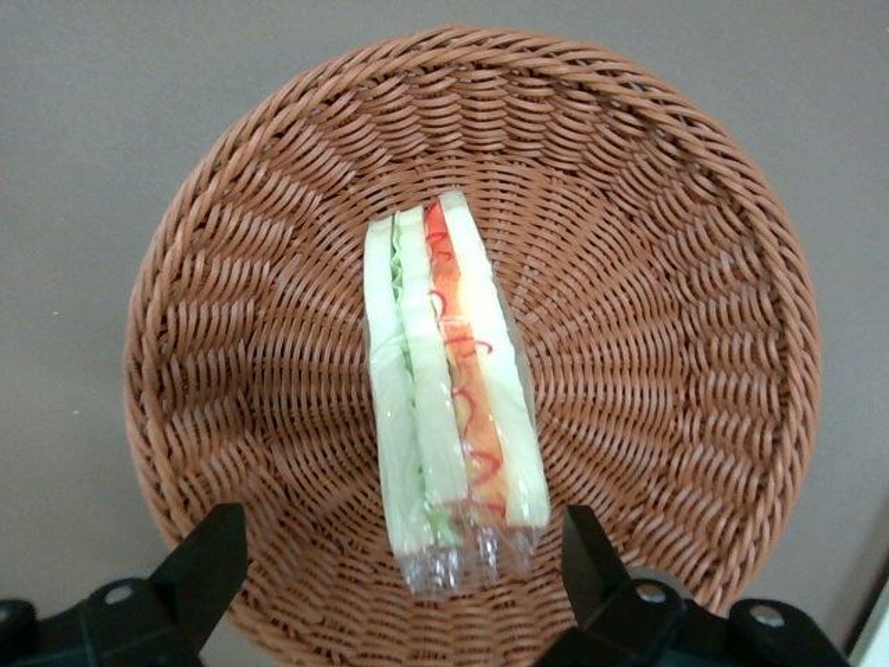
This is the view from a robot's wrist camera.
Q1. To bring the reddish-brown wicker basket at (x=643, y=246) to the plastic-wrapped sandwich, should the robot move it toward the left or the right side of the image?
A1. left

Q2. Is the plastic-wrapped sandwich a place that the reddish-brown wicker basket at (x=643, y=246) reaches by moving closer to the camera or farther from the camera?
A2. closer

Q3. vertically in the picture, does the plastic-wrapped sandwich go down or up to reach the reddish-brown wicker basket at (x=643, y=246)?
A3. up

